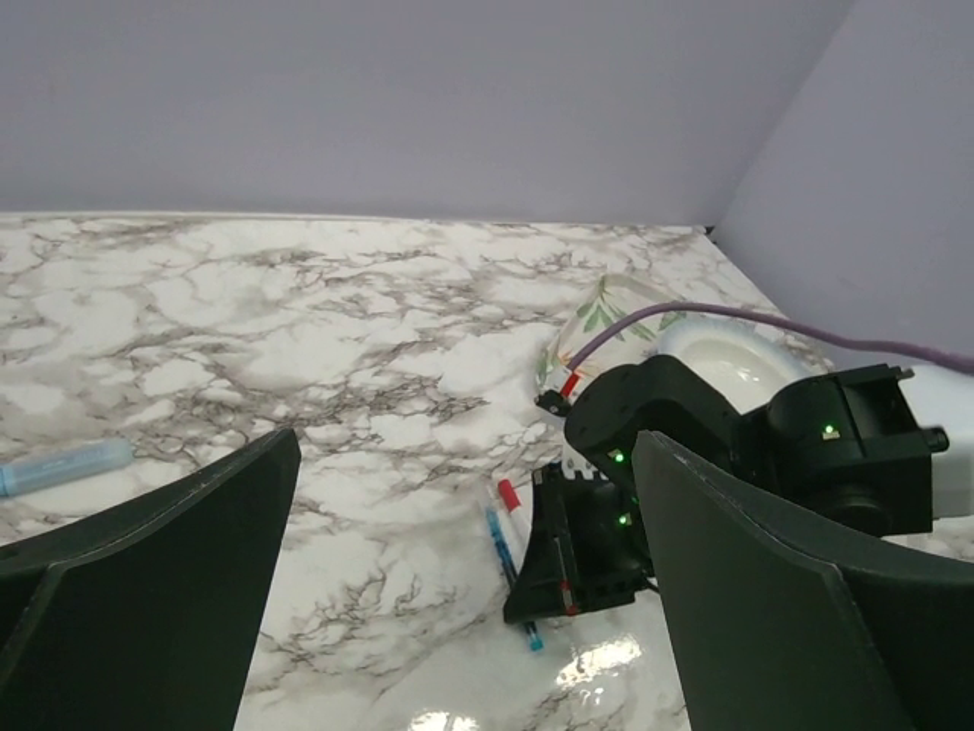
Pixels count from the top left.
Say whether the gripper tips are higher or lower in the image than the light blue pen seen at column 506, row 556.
Higher
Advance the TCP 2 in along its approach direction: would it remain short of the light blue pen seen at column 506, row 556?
Yes
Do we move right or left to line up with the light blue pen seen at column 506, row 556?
right
